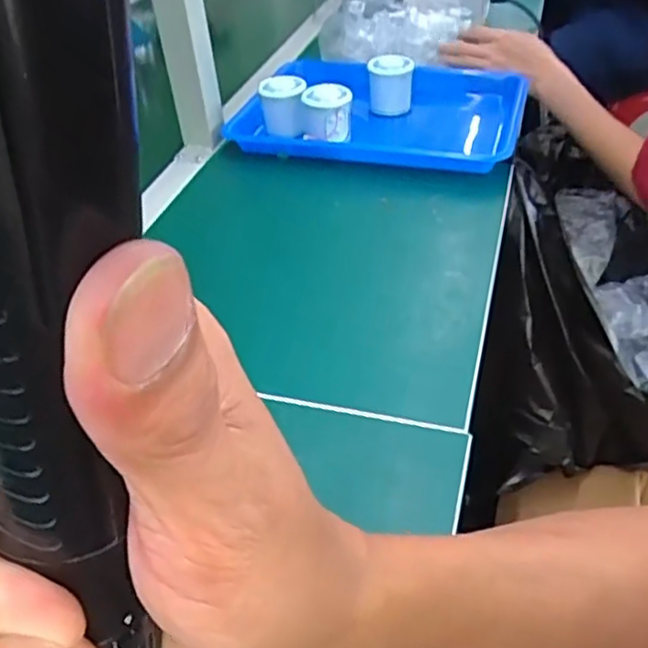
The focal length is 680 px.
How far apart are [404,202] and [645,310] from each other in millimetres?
407

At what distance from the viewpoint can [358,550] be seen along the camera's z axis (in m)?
0.185

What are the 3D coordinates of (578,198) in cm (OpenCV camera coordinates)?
(35.9, -17.7, 95.7)

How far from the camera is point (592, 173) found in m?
1.018

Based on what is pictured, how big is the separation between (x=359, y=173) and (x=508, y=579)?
59.3cm

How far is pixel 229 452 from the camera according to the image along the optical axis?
0.405ft

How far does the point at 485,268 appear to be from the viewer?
0.609 meters

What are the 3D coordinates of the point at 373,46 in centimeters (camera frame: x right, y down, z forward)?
(6.7, -37.8, 92.3)

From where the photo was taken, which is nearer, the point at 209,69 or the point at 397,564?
the point at 397,564

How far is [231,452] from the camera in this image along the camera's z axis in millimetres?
124

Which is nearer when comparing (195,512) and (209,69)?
(195,512)

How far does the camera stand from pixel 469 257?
621 millimetres

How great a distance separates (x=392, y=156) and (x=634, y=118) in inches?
43.21

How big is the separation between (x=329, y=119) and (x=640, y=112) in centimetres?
112.4

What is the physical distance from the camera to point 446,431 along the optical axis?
0.470m

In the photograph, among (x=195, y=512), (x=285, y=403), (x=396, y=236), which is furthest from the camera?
(x=396, y=236)

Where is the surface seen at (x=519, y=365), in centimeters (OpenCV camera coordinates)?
(23.2, 4.9, 80.4)

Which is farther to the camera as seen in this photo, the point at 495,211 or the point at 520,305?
the point at 520,305

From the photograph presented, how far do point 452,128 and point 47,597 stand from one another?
0.911 metres

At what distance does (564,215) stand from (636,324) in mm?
181

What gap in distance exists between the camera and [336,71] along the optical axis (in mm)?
956

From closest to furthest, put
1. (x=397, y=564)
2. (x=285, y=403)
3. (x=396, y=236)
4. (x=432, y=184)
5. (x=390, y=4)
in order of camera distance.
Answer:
(x=397, y=564) → (x=285, y=403) → (x=396, y=236) → (x=432, y=184) → (x=390, y=4)

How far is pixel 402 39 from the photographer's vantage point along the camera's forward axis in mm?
926
